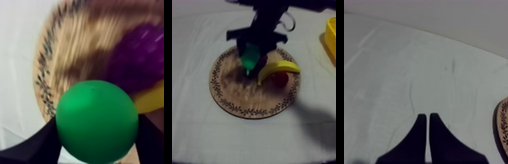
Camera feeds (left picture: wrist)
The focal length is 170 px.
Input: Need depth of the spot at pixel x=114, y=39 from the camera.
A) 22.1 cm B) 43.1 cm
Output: A
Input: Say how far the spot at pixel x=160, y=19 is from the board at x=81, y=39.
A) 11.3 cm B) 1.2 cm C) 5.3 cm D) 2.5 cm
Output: A
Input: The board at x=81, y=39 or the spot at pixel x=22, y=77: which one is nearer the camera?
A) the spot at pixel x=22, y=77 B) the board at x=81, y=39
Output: B
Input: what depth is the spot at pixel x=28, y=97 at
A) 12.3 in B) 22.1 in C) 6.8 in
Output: A
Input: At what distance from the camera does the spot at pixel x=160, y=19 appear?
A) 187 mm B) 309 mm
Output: A
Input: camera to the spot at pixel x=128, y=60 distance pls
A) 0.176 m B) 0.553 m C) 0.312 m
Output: A
